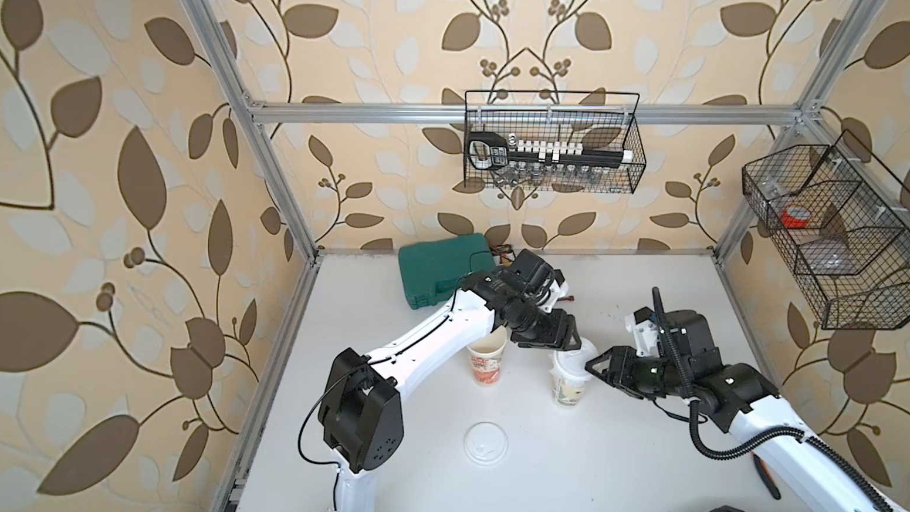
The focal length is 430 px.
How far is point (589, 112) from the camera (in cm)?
92.3
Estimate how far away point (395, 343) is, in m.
0.533
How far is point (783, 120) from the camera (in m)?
0.932
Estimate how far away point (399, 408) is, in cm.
49.3
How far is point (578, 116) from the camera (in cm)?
92.6
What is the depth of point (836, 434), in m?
0.868
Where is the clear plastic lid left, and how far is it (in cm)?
(486, 443), 87.7 cm
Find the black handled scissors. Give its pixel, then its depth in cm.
(486, 150), 86.2 cm
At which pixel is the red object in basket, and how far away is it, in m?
(797, 217), 0.827 m
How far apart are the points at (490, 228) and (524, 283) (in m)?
0.580
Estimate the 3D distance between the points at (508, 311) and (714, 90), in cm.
70.8
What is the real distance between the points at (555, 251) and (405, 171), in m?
0.485
